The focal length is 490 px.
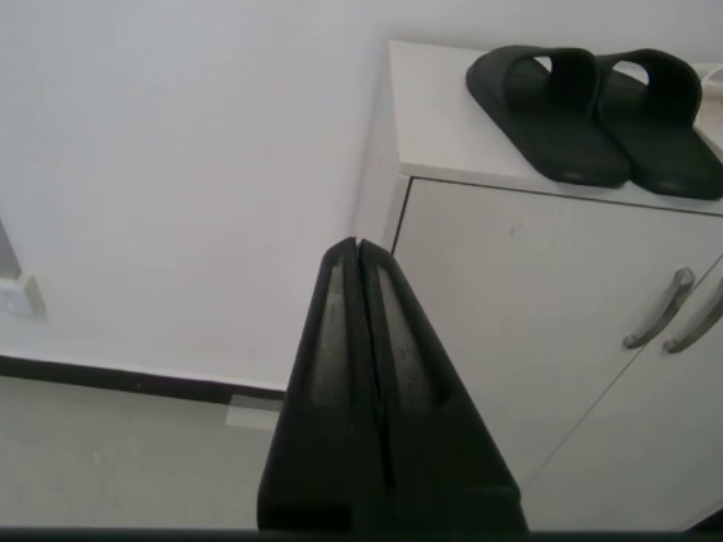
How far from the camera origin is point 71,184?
2.174ft

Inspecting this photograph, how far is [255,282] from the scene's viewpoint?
78.6cm

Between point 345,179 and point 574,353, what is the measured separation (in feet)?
1.17

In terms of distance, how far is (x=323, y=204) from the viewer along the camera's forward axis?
689 millimetres

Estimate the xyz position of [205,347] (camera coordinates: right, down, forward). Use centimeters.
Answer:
(-29.3, 14.2, 89.3)

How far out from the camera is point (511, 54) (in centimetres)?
39.1

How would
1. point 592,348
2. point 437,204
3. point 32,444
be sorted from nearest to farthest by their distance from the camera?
point 437,204
point 592,348
point 32,444

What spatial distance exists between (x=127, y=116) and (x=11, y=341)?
0.58 m

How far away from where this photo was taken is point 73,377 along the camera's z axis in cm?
93.4

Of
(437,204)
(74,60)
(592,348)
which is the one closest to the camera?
(437,204)

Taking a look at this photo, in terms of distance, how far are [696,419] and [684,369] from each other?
0.10 m

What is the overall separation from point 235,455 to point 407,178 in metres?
0.78

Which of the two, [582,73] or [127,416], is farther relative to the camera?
[127,416]

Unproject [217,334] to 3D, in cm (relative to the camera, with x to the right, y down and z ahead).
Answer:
(-26.3, 11.6, 87.1)

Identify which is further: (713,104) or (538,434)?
(538,434)

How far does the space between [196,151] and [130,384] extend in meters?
0.56

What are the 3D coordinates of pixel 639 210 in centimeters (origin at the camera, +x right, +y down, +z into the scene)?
(19.5, -4.3, 36.1)

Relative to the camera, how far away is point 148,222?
70.7 cm

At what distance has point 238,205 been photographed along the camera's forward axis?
690 millimetres

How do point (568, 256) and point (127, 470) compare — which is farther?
point (127, 470)

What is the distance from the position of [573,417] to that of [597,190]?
0.29 m

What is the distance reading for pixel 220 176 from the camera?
661 mm

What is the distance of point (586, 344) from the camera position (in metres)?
0.46
